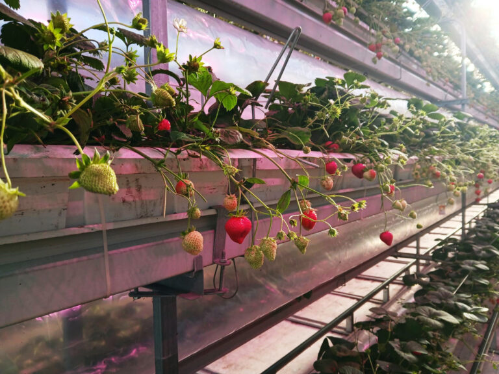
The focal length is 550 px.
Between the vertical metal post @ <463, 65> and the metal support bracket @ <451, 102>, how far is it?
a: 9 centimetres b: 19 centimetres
b
